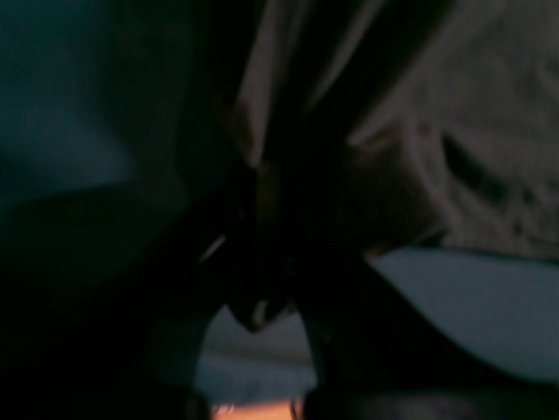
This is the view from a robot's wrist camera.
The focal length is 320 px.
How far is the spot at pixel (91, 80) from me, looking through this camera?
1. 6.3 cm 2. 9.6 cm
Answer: 2
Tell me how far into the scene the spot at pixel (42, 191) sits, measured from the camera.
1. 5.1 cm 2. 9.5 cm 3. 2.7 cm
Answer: 2
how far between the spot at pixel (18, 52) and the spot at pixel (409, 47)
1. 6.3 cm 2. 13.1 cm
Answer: 2
